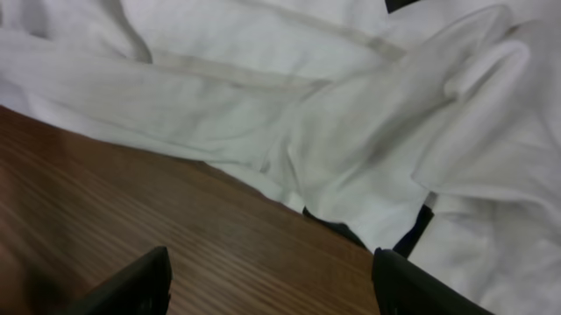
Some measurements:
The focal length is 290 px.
What move in the plane perpendicular to the gripper's axis makes the tool tip face the white cloth at [351, 114] head-on? Measure in cm. A rough figure will do. right: 4 cm; up: 2 cm
Along the gripper's forward direction, how far do the fingertips have left to the white cloth at [351, 114]? Measure in cm. A rough figure will do. about 9 cm
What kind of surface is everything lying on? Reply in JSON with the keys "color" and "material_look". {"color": "brown", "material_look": "wood"}
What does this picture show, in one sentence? It shows a wrinkled white piece of fabric lying on a brown wooden-looking surface, with dark gripper fingertips at the bottom edge.
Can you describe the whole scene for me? A crumpled white cloth is spread over a brown, wood-looking surface, filling the upper and right parts of the view. Small bits of something black show at its lower edge and near the top. Two dark, blurry shapes, probably the gripper's fingers, poke in at the bottom.
